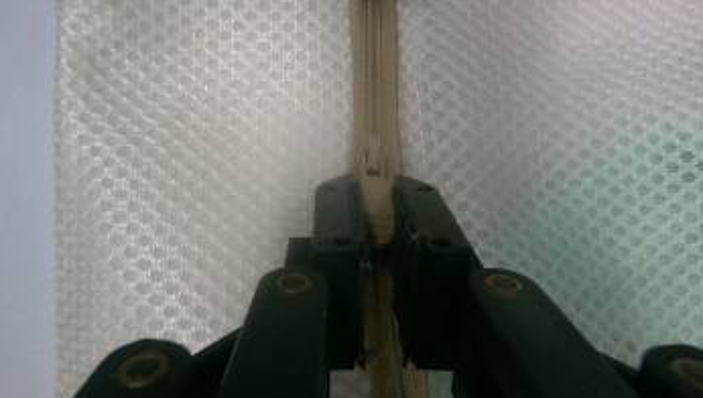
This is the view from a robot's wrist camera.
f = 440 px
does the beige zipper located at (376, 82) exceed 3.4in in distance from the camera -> Yes
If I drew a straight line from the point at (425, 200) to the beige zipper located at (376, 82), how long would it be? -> 1.7in
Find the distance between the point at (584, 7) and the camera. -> 4.9in
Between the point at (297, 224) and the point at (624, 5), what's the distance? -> 4.3in
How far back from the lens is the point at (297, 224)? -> 4.5in
